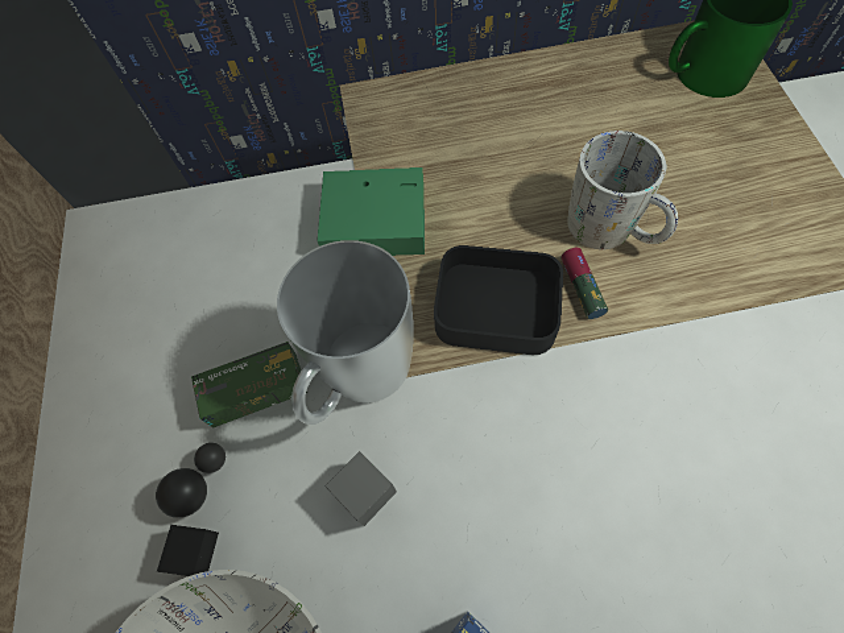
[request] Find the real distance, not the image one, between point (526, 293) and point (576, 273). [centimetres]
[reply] About 5.1 centimeters
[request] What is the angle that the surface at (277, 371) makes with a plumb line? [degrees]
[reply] About 90°
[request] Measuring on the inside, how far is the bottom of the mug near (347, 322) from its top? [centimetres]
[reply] About 12.8 centimeters
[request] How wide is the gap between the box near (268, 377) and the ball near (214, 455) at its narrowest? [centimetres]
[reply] About 1.8 centimeters
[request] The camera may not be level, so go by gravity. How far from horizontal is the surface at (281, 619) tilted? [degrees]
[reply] About 51°
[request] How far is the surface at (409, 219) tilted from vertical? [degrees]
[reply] About 90°
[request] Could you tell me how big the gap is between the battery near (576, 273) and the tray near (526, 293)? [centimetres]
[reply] About 1.2 centimeters
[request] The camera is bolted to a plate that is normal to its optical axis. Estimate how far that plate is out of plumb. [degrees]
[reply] About 64°
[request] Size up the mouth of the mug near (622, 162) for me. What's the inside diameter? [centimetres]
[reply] About 6.9 centimeters
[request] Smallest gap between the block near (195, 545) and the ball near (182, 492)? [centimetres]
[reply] About 0.6 centimeters
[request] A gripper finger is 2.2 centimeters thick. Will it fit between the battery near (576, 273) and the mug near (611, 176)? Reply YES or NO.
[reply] NO
